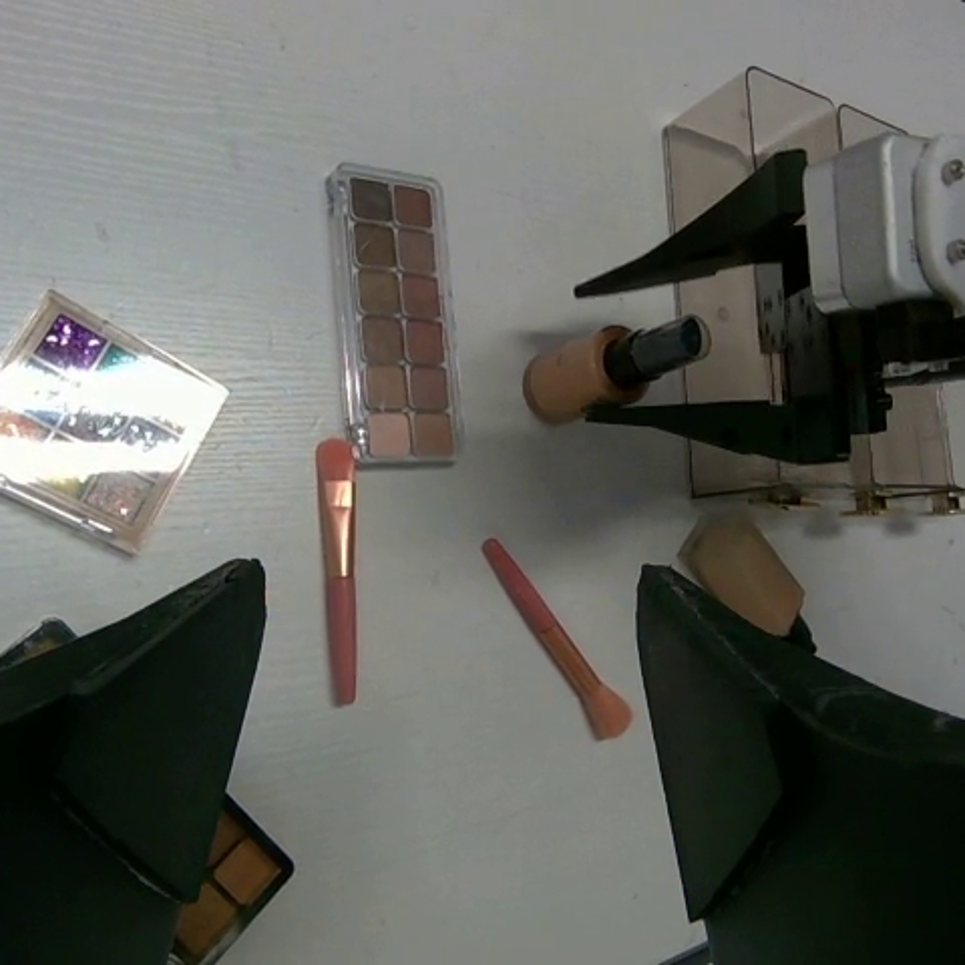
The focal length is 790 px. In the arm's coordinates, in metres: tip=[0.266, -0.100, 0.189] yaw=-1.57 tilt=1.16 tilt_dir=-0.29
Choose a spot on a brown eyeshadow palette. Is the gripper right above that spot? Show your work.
Brown eyeshadow palette: pixel (252, 869)
Going straight down, the gripper lands at: (207, 606)
Error right in the image ≈ 0.021 m
Error up in the image ≈ -0.096 m
Image right, in the arm's axes = (cos(yaw), sin(yaw)) = (cos(-1.57), sin(-1.57)) = (0.001, -1.000)
Image up, in the arm's axes = (-sin(yaw), cos(yaw)) = (1.000, 0.001)
Move = error right · image right + error up · image up = 0.021 · (0.001, -1.000) + (-0.096) · (1.000, 0.001) = (-0.096, -0.021) m
Target = tip + move = (0.266, -0.100) + (-0.096, -0.021) = (0.170, -0.121) m
Distance to move = √((-0.096)² + (-0.021)²) = 0.098 m
Lined up (within 0.02 m)? 0.098 ≥ 0.02, so no
